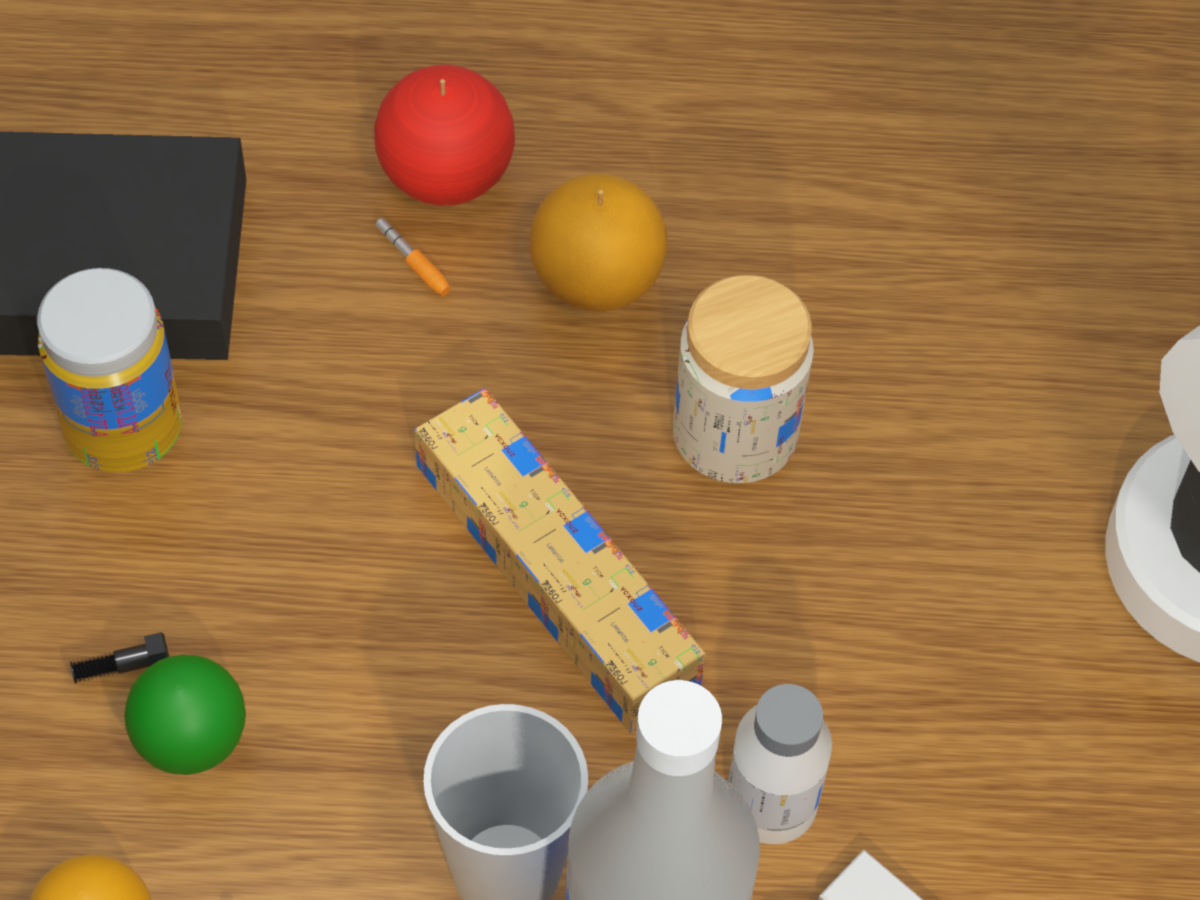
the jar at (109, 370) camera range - 1.24 metres
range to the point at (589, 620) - 1.24 metres
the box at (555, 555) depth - 1.26 metres
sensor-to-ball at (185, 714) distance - 1.19 metres
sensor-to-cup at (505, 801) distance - 1.21 metres
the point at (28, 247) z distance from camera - 1.35 metres
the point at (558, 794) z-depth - 1.17 metres
